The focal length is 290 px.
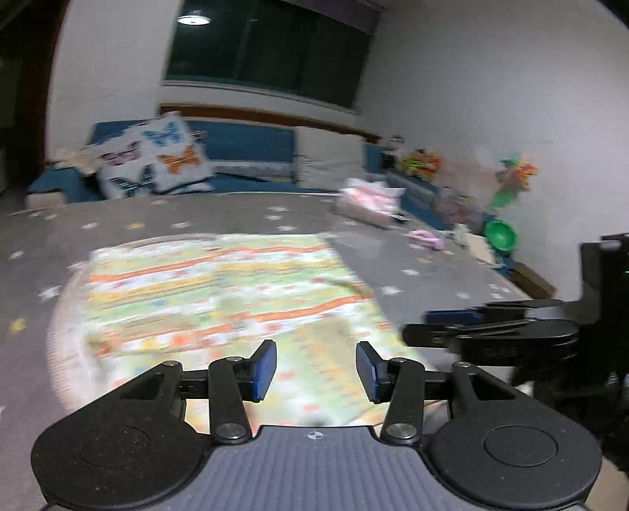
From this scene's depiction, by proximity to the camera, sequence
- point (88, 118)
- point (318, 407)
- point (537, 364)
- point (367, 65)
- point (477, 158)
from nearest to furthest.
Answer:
point (537, 364) → point (318, 407) → point (88, 118) → point (477, 158) → point (367, 65)

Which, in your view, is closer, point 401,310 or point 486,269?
point 401,310

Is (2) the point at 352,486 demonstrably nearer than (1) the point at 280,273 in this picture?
Yes

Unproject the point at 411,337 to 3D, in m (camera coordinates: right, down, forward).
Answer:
(0.077, 0.050, 0.227)

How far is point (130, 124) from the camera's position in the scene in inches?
51.51

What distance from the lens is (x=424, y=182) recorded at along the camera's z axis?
2.161m

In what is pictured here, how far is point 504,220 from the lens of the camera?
5.737ft

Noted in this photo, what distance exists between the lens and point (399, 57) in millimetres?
2224

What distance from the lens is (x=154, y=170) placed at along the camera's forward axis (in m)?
1.227

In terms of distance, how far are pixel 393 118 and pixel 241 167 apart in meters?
1.594

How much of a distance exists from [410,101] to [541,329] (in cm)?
275.9

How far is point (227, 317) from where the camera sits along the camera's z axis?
11.11 inches

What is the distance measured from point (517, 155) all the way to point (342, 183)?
52.35 inches

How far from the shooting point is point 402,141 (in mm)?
2404

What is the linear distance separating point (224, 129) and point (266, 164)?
0.395 m

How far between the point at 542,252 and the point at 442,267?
5.361 feet

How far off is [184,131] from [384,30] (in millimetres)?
2500

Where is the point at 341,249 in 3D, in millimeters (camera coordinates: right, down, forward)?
(39, -43, 479)

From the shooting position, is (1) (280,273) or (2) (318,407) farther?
(1) (280,273)

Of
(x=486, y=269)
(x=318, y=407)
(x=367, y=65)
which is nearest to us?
(x=318, y=407)

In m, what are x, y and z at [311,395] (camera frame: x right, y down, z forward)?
(-0.004, 0.093, 0.214)

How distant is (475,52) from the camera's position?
159.0 cm

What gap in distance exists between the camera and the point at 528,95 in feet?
4.456
